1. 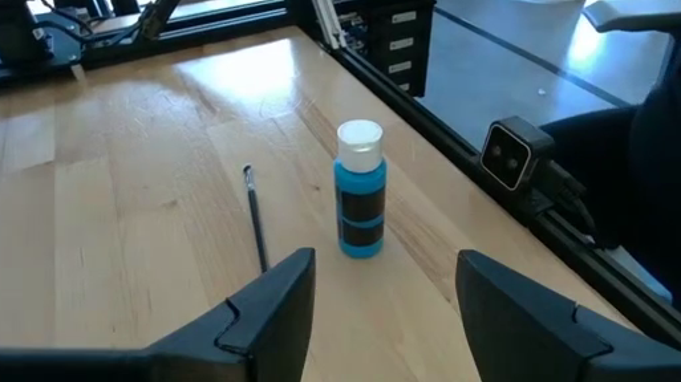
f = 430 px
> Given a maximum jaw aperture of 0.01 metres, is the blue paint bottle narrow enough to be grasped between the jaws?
No
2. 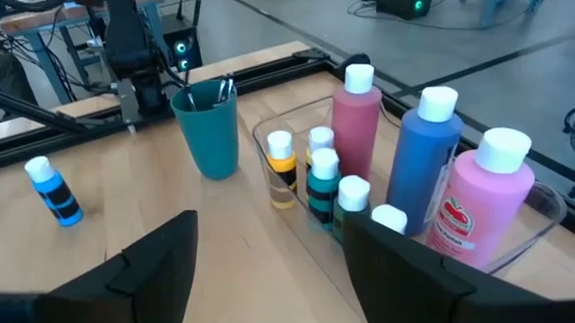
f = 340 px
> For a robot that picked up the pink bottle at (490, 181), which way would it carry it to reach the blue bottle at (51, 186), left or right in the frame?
Left
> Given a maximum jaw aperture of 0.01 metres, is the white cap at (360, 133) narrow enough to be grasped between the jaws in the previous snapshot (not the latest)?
No
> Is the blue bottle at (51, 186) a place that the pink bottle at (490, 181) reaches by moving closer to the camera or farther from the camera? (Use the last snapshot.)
Farther
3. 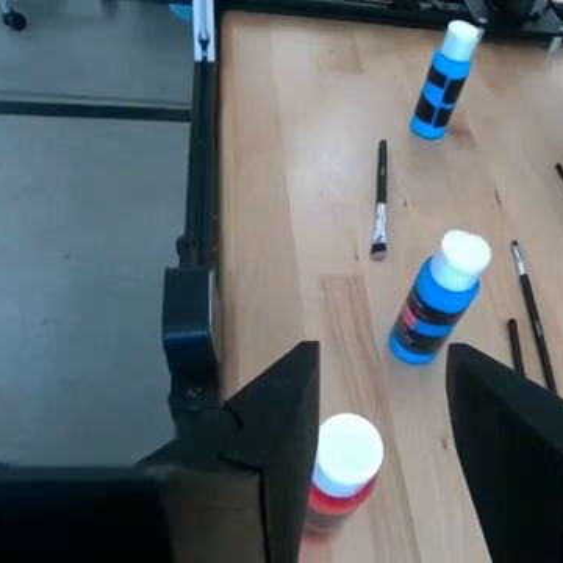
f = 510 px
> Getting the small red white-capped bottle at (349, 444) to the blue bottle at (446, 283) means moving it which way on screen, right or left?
Right
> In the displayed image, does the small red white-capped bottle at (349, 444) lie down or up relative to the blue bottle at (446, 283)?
Down
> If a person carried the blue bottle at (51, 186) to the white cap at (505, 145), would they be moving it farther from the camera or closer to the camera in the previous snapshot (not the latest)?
Closer
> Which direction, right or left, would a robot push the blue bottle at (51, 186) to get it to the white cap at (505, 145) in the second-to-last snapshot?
Right
